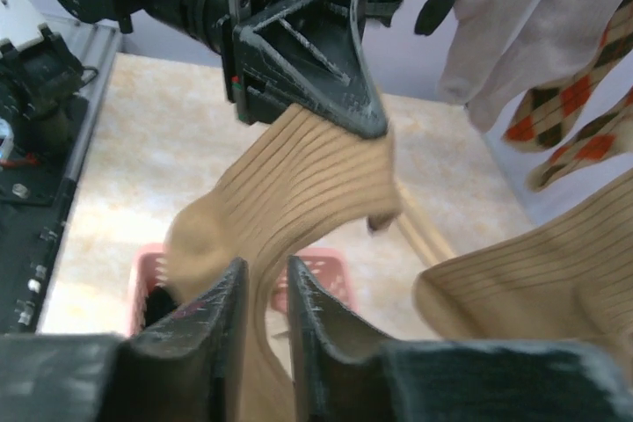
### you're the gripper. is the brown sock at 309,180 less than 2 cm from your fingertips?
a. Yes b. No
b.

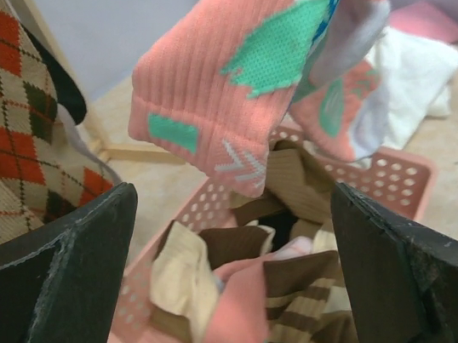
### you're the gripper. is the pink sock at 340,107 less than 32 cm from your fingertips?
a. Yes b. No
a.

